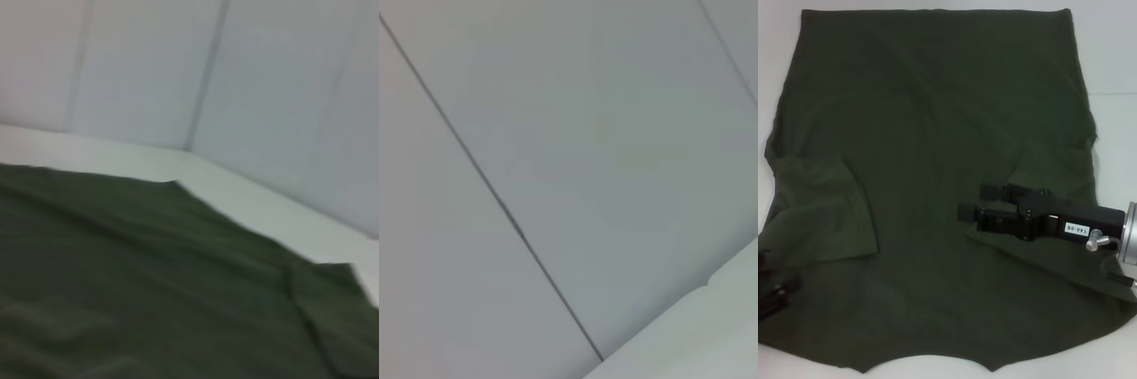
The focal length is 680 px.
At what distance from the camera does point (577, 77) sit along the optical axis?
0.85 meters

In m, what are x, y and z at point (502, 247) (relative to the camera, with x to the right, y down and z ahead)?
(-0.078, 0.069, 0.807)

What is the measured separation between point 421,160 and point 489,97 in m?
0.11

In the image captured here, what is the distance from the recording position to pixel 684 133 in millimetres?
904

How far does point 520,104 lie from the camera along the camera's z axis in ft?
2.71

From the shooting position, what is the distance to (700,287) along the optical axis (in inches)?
33.19

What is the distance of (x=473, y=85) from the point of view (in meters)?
0.81

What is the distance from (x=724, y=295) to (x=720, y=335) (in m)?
0.10

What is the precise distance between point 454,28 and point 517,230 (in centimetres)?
24.3

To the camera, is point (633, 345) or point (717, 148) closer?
point (633, 345)

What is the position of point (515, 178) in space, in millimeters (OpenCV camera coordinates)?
(-63, -13, 818)

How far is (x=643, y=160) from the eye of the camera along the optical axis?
34.63 inches

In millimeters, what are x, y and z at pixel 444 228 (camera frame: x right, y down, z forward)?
(-139, 45, 785)

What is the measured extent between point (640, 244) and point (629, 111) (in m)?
0.17

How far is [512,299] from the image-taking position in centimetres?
80.6

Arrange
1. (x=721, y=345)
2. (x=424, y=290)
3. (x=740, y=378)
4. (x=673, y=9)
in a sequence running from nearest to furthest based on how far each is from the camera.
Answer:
(x=740, y=378) < (x=721, y=345) < (x=424, y=290) < (x=673, y=9)

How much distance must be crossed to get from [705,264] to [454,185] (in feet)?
1.14

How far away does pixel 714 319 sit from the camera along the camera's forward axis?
0.72 metres

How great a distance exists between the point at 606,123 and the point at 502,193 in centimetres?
16.3

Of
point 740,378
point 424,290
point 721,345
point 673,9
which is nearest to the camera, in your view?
point 740,378

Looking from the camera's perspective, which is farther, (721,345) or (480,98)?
(480,98)

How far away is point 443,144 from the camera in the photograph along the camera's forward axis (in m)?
0.79

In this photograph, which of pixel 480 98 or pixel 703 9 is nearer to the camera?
pixel 480 98
